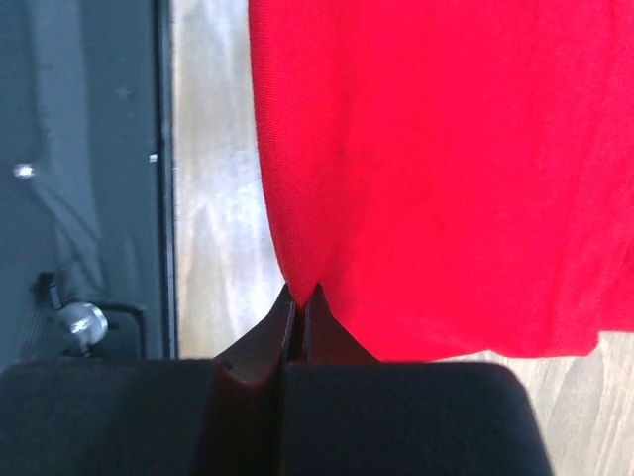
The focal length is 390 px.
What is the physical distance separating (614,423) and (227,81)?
31.6cm

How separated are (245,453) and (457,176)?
175 millimetres

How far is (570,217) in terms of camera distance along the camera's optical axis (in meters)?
0.197

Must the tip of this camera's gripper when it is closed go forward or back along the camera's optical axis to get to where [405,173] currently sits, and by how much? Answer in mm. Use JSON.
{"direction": "forward", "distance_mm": 48}

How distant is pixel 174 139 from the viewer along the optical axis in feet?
0.711

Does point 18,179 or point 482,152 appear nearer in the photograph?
point 482,152

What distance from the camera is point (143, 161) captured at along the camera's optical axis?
221 millimetres

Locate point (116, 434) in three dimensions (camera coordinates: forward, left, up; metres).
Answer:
(0.030, 0.016, -0.015)

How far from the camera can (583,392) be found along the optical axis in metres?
0.243

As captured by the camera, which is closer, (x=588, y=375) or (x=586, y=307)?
(x=586, y=307)

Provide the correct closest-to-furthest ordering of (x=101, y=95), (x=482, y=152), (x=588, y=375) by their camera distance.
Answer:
1. (x=482, y=152)
2. (x=101, y=95)
3. (x=588, y=375)

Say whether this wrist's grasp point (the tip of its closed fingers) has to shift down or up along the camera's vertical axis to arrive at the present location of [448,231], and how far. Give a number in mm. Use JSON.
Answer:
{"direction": "up", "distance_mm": 24}

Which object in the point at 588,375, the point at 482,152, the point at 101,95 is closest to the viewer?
the point at 482,152

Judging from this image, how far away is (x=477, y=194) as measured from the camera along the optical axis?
0.197 metres

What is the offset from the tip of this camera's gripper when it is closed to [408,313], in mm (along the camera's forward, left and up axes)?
(65, -55, -21)

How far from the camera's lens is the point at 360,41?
17.6cm

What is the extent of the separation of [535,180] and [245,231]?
0.158m

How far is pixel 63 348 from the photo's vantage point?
0.250 m

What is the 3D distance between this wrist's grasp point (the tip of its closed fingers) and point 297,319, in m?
0.041

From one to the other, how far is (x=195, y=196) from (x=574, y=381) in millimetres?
258

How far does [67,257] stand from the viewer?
23.9 centimetres

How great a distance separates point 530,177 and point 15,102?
28.1cm

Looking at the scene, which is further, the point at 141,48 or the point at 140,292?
the point at 140,292

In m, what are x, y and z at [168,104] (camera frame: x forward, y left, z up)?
(0.212, 0.083, 0.074)

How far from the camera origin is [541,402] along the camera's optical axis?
24.6 cm

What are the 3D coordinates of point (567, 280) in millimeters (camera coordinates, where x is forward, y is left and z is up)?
(204, -131, -21)
